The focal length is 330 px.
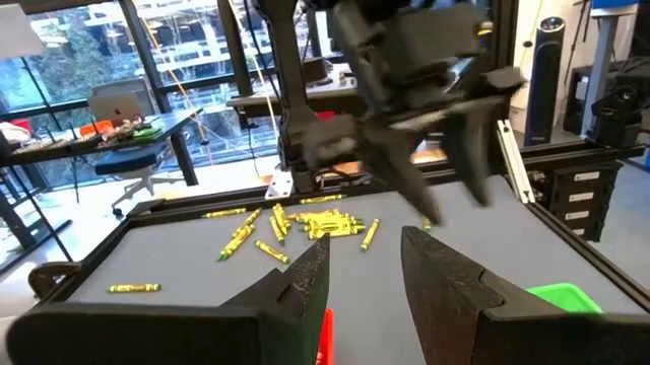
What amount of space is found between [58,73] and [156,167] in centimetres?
133.9

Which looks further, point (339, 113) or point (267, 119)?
point (267, 119)

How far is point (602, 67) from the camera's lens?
2.25m

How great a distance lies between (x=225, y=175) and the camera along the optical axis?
2856mm

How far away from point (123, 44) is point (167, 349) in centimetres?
380.0

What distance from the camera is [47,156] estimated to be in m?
1.77

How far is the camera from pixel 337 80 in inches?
40.60

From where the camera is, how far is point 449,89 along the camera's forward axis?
0.25 meters

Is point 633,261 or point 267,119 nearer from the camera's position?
point 267,119

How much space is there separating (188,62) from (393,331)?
3.41 m

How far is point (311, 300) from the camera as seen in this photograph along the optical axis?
0.07 meters

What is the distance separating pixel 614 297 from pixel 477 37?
33.9 centimetres

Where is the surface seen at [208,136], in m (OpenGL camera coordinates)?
(-1.187, 0.492, -3.266)

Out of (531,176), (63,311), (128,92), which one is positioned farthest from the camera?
(128,92)

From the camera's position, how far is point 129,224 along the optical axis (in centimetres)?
65.4

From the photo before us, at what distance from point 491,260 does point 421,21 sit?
1.116 feet

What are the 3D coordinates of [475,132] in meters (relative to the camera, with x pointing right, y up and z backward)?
(0.115, 0.042, -0.255)

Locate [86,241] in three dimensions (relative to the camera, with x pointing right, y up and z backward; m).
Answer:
(-1.804, -0.420, -2.433)

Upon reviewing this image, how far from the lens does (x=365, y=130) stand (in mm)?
236

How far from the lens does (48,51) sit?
2.94 metres

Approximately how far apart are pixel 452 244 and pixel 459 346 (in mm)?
435

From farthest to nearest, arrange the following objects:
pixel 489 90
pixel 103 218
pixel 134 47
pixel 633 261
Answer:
1. pixel 134 47
2. pixel 103 218
3. pixel 633 261
4. pixel 489 90

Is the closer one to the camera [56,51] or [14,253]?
[14,253]
